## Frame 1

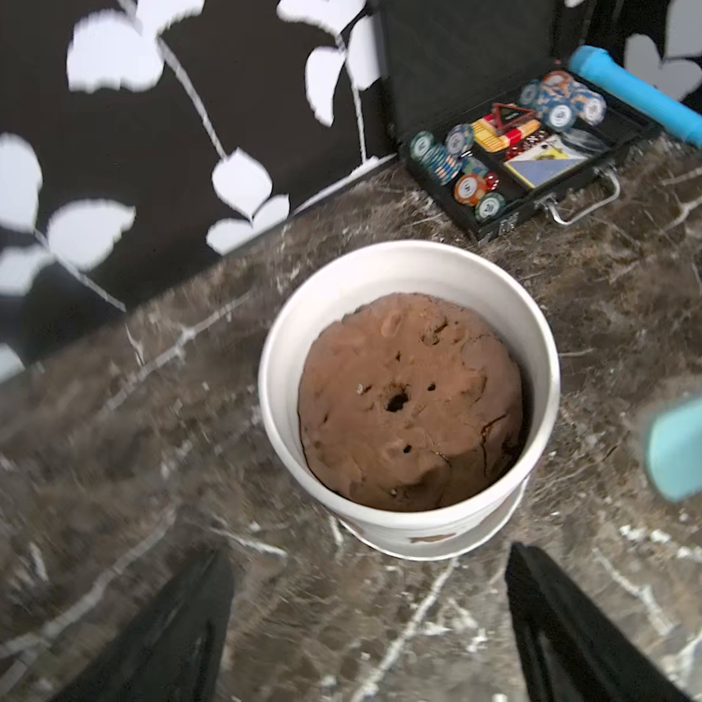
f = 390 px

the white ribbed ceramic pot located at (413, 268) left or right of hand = Right
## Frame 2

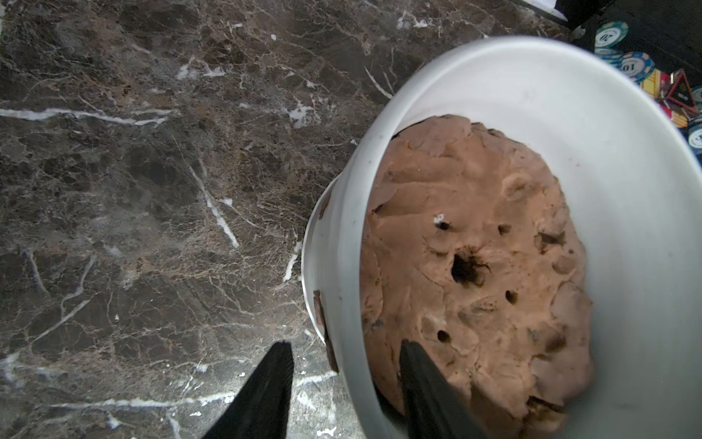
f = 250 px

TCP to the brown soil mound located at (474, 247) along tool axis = 65 mm
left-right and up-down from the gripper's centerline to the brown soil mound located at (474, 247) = Right: 80 mm and up: 1 mm
